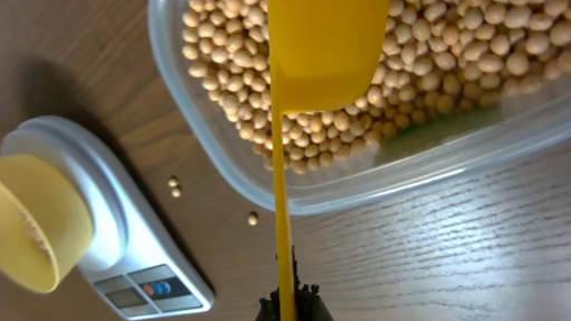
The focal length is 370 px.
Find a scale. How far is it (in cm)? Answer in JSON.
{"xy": [137, 271], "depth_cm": 34.1}
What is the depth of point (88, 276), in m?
0.39
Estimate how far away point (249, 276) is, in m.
0.31
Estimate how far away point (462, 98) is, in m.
0.14
